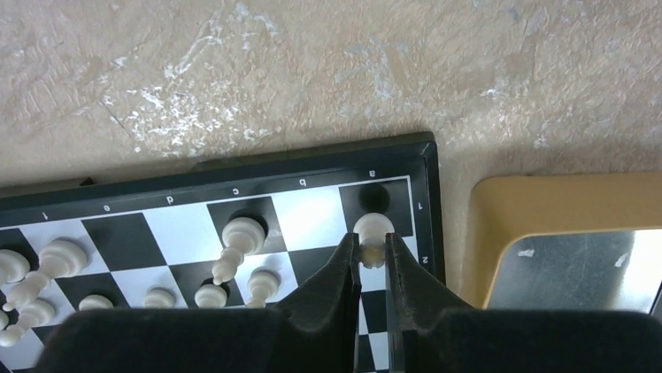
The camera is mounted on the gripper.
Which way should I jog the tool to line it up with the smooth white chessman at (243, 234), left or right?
Left
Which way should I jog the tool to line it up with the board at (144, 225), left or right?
Left
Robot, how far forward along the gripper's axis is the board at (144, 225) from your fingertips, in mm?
Around 24 millimetres
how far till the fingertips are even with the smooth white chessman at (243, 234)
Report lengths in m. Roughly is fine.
Around 0.02 metres
